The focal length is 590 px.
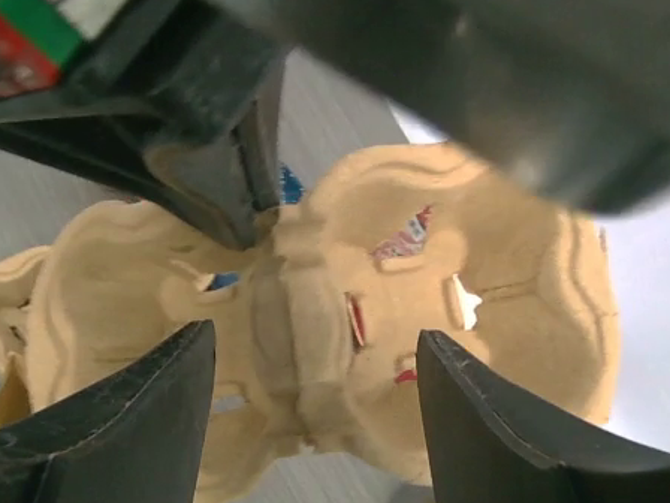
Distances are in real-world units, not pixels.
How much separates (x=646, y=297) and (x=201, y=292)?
0.634 meters

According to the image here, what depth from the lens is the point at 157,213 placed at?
0.620 ft

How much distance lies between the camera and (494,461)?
3.13 inches

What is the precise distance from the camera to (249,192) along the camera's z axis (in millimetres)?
152

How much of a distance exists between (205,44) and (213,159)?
0.057m

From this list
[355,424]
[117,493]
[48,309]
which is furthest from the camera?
[48,309]

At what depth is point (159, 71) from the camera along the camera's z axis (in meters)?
0.063

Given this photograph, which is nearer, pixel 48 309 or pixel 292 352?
pixel 292 352

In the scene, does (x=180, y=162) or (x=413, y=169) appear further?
(x=413, y=169)

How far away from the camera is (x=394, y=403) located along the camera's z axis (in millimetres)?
177

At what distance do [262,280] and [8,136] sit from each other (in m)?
0.071

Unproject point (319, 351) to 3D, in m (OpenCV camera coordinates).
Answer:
(-0.004, 0.027, 0.156)

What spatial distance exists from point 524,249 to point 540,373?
3.8 cm

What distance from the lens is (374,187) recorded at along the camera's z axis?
0.171 meters

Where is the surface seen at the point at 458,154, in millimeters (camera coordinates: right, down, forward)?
(36, -28, 172)

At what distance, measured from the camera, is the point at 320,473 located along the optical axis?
59.4 centimetres

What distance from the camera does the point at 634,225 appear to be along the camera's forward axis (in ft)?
2.193

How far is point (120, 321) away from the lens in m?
0.208

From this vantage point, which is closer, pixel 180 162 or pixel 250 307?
pixel 180 162

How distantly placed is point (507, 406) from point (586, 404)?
0.313 feet

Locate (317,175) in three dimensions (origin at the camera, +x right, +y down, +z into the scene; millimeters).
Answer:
(-22, -94, 734)

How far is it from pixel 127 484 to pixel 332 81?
0.772m

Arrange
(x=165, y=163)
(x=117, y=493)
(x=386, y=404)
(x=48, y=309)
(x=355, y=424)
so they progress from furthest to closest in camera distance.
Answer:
(x=48, y=309)
(x=386, y=404)
(x=355, y=424)
(x=165, y=163)
(x=117, y=493)
